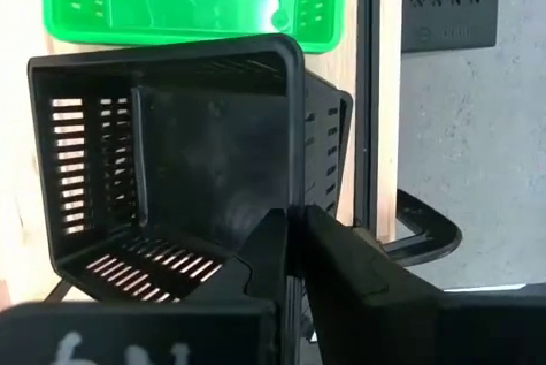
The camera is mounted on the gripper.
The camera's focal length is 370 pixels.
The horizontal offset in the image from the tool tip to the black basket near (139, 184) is 7.8 cm left.
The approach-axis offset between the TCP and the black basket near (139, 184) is 10.7 cm.
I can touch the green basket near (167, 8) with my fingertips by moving 7.7 cm left, 6.4 cm up and 21.2 cm forward.
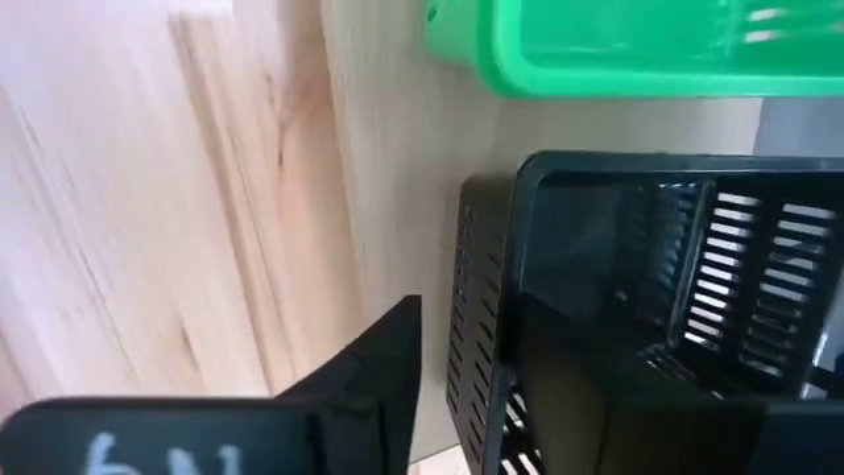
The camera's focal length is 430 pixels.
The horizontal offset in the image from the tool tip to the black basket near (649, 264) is 9.6 cm right.
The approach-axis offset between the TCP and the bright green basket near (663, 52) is 9.6 cm.
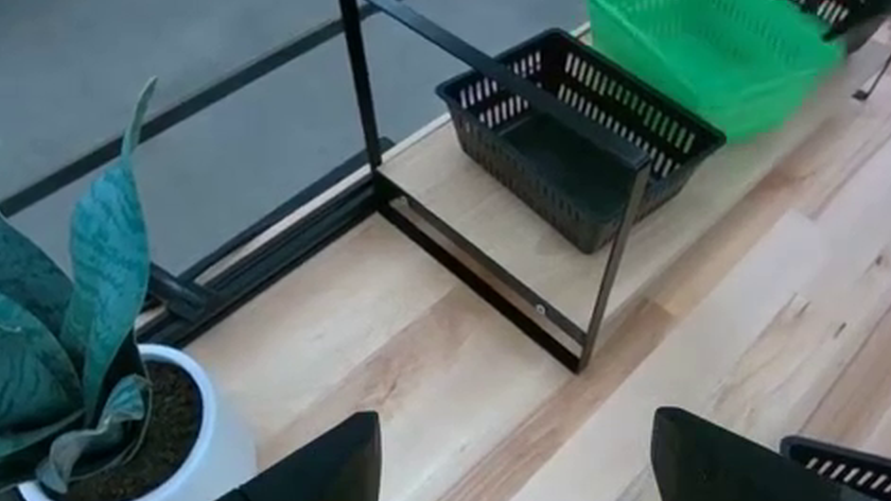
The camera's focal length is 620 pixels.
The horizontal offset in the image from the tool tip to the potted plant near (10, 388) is 17.6 cm left.
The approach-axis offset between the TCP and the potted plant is 10.6 cm.
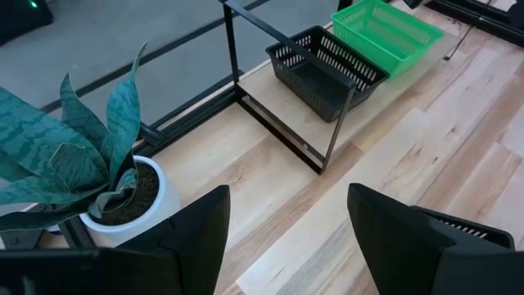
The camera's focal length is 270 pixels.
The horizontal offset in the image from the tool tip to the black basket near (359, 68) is 13.4 cm right.
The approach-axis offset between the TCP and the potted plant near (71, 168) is 10.0 cm.
